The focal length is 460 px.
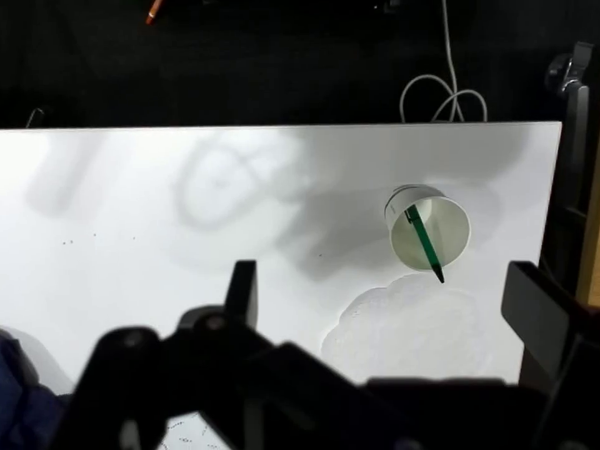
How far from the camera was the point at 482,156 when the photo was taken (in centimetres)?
58.7

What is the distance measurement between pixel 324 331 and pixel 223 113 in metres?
0.890

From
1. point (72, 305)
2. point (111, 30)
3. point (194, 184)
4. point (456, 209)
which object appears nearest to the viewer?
point (456, 209)

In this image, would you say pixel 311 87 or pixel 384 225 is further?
pixel 311 87

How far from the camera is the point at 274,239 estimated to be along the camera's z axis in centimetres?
60.9

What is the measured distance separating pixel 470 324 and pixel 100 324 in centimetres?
53.0

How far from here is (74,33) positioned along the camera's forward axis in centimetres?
128.0

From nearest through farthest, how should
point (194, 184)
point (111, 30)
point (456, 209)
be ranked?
point (456, 209), point (194, 184), point (111, 30)

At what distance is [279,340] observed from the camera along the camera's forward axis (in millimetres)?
661

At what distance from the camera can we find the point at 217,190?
58.3 centimetres

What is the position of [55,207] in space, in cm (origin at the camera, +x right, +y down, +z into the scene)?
(-31.2, -2.3, 58.0)

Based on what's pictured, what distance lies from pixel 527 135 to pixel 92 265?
58.8 centimetres

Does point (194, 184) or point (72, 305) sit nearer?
point (194, 184)

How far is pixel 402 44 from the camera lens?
1306mm

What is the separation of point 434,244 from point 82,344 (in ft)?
1.649

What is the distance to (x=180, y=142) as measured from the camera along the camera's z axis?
1.838ft

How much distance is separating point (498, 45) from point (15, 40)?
135.3cm

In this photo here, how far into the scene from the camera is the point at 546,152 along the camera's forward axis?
0.592 metres

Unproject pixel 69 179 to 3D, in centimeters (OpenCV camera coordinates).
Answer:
(-28.8, -5.7, 56.9)

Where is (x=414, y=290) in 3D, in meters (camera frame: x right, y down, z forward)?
(0.160, 0.093, 0.646)

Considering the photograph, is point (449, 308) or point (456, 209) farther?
point (449, 308)

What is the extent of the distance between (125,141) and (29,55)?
39.28 inches

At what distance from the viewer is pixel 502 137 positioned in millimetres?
580
